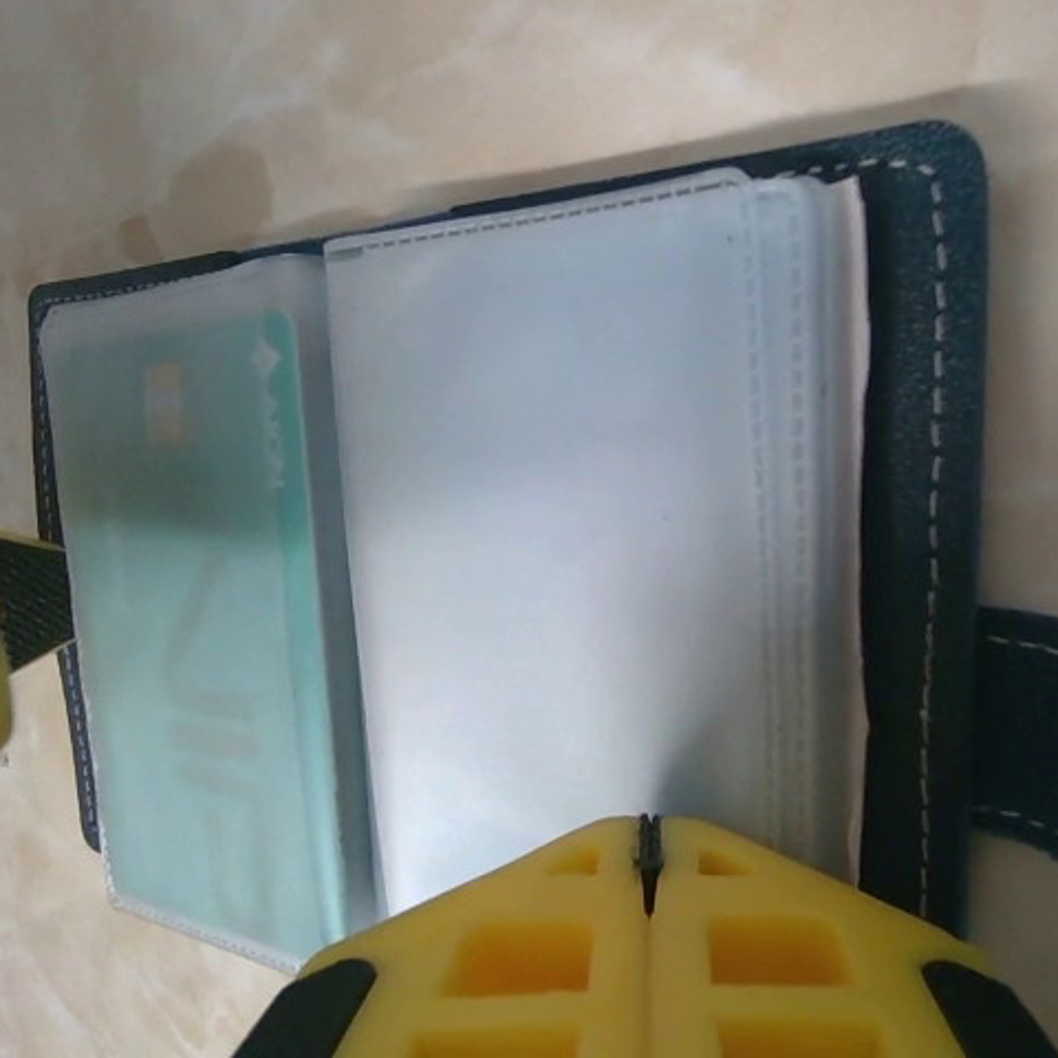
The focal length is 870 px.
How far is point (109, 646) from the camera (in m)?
0.13
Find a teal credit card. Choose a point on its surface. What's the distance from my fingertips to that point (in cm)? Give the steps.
Where the fingertips would meet: pixel (654, 866), depth: about 9.3 cm
Teal credit card: pixel (223, 706), depth: about 12.0 cm
Forward = object depth - fingertip depth = 12.0 - 9.3 = 2.7 cm
Right of the fingertips: about -6.0 cm
Down from the fingertips: about -1.2 cm
Distance = sqrt(forward^2 + right^2 + down^2) = sqrt(2.7^2 + (-6.0)^2 + (-1.2)^2) = 6.7 cm
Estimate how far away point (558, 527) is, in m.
0.09
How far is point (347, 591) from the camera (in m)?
0.11
